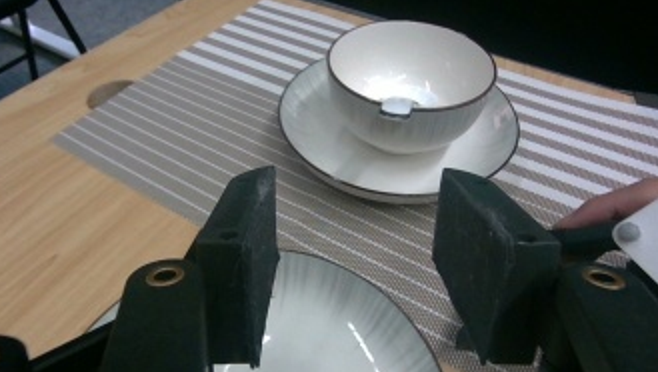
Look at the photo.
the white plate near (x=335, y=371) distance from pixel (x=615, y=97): 36.0cm
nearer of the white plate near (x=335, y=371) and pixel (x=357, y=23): the white plate near (x=335, y=371)
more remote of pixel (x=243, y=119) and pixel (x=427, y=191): pixel (x=243, y=119)
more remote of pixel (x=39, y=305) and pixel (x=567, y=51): pixel (x=567, y=51)
